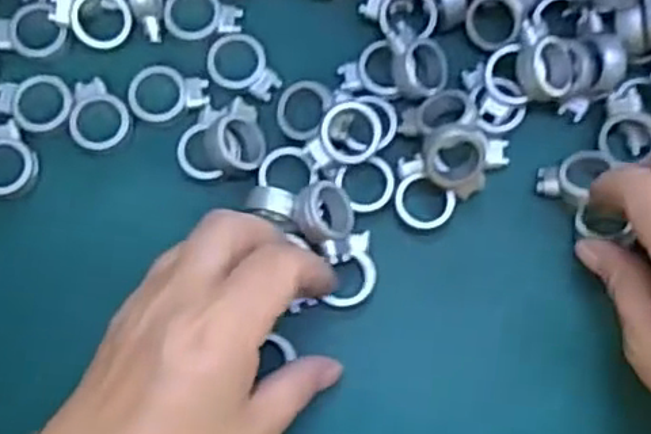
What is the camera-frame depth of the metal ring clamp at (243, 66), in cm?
36.1
